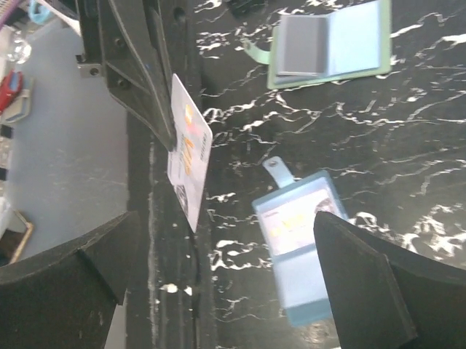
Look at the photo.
How far in the gripper's pointing direction does the white credit card at pixel (188, 158) lie beyond the fingertips, in cm? Leave out the unit.
=> 4.3
Sideways, where's the white credit card at pixel (188, 158) compared to the fingertips, in cm?
=> left by 2.2
